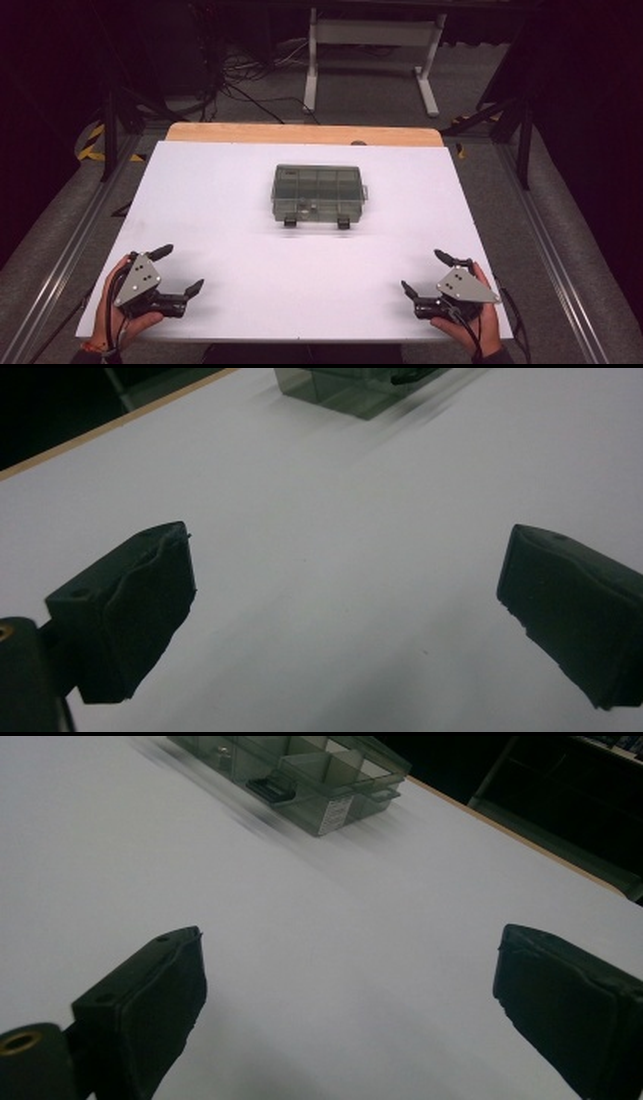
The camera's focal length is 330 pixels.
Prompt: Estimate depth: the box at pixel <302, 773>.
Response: The photo places the box at pixel <302, 773> at a depth of 0.233 metres.

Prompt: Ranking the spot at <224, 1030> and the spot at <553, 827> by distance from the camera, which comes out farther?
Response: Comparing the spot at <553, 827> and the spot at <224, 1030>, the more distant object is the spot at <553, 827>.

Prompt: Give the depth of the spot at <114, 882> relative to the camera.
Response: In this image, the depth of the spot at <114, 882> is roughly 0.169 metres.

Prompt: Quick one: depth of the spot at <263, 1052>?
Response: Relative to the camera, the spot at <263, 1052> sits at a depth of 0.129 metres.

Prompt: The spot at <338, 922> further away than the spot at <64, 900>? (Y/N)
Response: Y.

